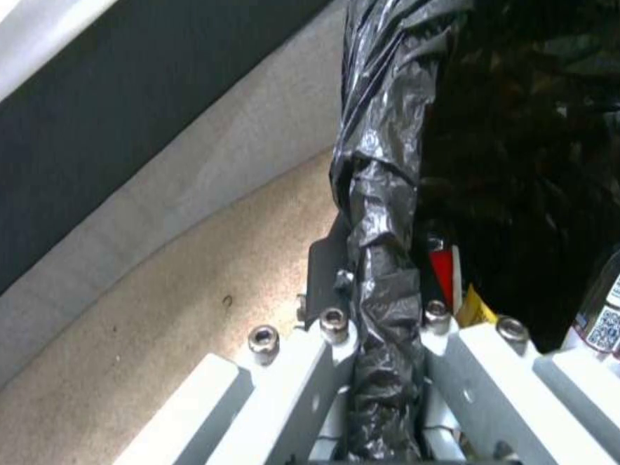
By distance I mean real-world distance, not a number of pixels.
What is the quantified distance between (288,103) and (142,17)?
0.221 meters

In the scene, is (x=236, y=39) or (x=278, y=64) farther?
(x=278, y=64)

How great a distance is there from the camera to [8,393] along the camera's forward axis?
63.7 cm

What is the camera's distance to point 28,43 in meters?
0.283

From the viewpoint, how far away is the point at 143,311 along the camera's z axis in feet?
1.923

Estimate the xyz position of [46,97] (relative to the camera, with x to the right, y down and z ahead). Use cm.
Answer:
(-24.1, -9.2, 31.7)

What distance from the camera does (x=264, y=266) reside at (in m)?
0.533

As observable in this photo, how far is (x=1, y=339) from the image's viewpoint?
0.601 metres

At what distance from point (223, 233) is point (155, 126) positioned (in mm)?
220

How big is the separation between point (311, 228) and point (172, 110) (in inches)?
9.20

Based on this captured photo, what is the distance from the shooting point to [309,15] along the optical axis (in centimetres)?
42.3

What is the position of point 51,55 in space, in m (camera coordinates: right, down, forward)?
(-0.221, -0.113, 0.297)

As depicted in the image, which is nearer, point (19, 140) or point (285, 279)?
point (19, 140)

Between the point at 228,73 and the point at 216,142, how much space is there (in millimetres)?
120

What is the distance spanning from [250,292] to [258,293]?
15mm

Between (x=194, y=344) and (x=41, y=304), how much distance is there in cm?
30.9

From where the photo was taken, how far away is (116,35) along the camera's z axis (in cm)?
31.2

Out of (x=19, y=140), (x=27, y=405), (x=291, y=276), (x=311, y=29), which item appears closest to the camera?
(x=19, y=140)

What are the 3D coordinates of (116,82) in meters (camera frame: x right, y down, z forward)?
(-0.189, -0.110, 0.338)

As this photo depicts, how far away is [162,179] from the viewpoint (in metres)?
0.515

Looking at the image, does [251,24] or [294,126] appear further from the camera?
[294,126]

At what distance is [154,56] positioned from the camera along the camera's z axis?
0.341 metres

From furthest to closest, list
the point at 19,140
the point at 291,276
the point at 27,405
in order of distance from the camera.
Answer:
the point at 27,405, the point at 291,276, the point at 19,140
